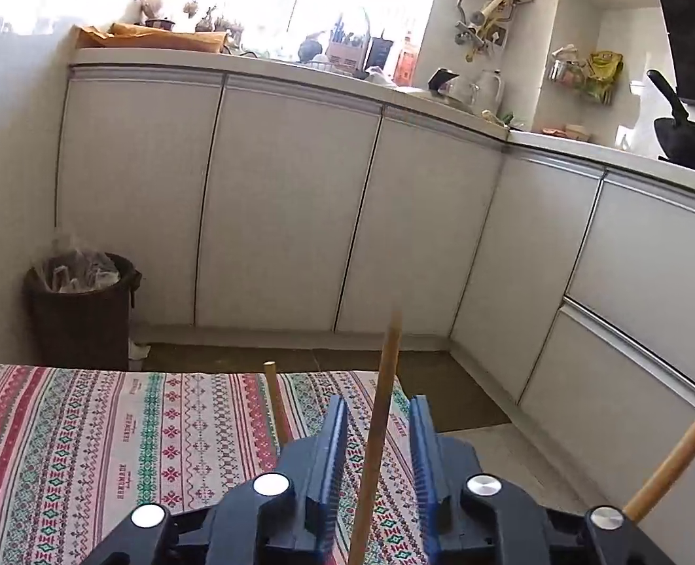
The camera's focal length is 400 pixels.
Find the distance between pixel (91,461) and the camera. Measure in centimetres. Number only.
30.2
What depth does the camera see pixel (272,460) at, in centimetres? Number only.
37.5
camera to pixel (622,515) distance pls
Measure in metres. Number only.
0.057
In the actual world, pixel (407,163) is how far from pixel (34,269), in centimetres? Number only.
93.3
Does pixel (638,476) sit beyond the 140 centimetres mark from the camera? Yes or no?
No
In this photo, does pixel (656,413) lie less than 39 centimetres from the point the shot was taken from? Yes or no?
No
